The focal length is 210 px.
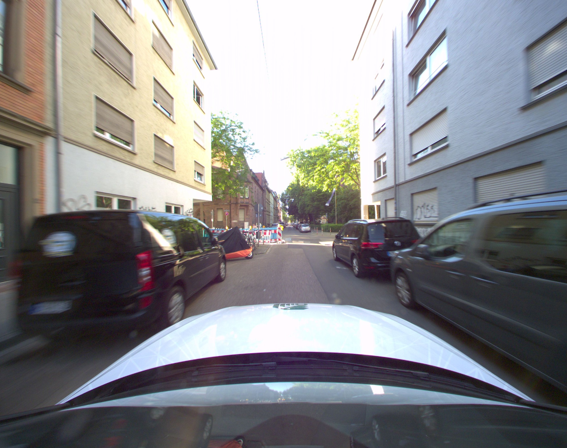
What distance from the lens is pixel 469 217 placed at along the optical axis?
8.27 ft

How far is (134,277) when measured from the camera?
264 cm

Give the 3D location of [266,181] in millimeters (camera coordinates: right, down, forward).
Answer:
(-5274, -10289, 53462)

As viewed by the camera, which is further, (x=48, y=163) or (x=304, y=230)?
(x=304, y=230)

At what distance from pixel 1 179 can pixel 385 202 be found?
14864mm

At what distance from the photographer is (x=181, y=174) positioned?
12557 millimetres

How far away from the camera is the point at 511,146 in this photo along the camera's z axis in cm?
539

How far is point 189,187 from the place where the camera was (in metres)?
13.5

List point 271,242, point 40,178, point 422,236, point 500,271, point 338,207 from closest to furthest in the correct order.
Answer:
point 500,271 → point 422,236 → point 40,178 → point 271,242 → point 338,207

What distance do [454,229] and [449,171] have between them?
6.17 metres

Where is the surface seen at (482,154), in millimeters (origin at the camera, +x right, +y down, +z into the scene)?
(5668, -1947, 6154)

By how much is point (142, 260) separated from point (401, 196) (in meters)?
11.2

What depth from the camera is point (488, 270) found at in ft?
7.18

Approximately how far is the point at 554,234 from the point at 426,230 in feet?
5.45

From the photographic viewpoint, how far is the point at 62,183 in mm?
5907

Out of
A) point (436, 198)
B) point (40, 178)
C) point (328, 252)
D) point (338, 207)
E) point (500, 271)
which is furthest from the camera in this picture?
point (338, 207)

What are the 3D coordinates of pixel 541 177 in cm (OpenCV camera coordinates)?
(569, -100, 475)

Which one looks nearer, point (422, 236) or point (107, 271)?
point (107, 271)

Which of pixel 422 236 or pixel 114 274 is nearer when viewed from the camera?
pixel 114 274

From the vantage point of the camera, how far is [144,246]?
2.67 meters

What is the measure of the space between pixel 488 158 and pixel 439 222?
4.98 m

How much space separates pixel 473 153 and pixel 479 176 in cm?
73

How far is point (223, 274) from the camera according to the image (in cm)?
593
